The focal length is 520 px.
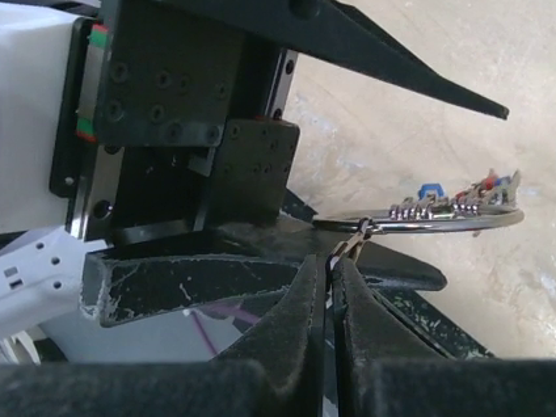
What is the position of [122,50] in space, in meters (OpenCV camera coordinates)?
(-0.039, -0.040, 0.136)

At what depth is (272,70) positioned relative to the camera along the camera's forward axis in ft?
0.654

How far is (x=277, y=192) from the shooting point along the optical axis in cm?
21.8

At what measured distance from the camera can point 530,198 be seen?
0.359m

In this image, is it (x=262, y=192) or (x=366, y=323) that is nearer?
(x=366, y=323)

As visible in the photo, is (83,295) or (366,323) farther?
(83,295)

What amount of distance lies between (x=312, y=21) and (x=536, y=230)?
0.283 m

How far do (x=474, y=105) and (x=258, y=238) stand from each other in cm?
8.6

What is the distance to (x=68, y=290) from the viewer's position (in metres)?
0.400

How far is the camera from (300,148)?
0.487 metres

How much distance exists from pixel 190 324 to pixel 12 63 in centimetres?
50.2

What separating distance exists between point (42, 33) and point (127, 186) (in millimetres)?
53

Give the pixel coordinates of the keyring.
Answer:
[434,226]

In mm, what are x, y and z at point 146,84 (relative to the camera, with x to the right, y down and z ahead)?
(-36, -34, 146)

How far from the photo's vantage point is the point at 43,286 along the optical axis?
0.396 m

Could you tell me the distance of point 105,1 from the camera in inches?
5.34

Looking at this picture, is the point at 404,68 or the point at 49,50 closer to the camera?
the point at 49,50

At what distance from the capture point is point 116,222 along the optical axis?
0.167m
